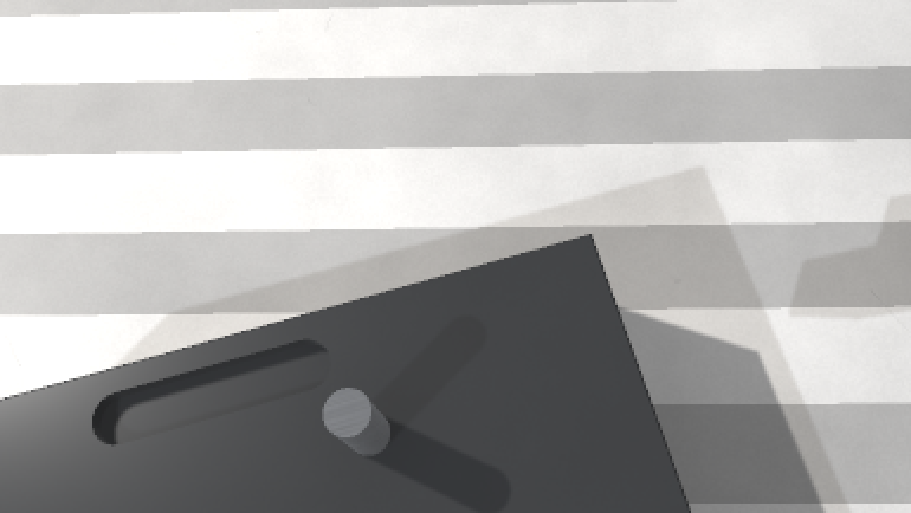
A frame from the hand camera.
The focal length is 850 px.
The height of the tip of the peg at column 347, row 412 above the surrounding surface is 2 cm.
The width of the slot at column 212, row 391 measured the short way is 1 cm.
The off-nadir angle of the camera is 21°.
